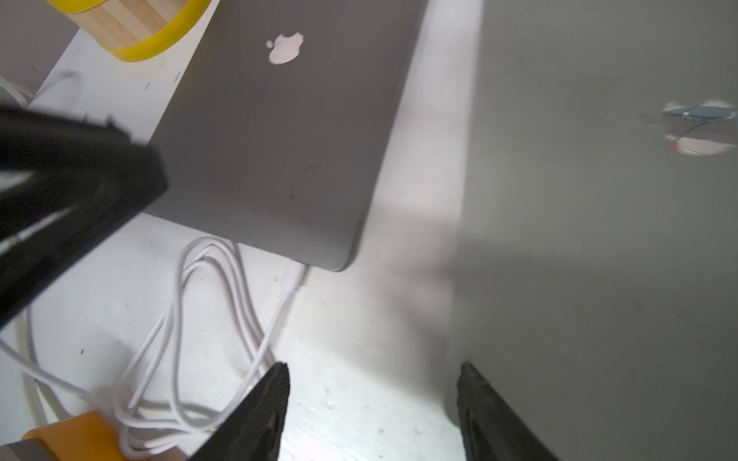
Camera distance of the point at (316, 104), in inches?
The camera is separated from the point at (316, 104) by 7.5 in.
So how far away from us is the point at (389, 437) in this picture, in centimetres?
The distance between the lens and the point at (389, 437) is 13.7 cm.
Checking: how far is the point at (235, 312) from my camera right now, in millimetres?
Looking through the camera, the point at (235, 312) is about 177 mm away.
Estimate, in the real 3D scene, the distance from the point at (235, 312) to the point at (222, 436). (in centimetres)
The point at (235, 312) and the point at (222, 436) sit about 12.7 cm from each other.
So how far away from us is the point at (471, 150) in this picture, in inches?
From where the picture was taken, the point at (471, 150) is about 6.5 in away.
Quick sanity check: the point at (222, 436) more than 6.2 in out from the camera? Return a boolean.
False
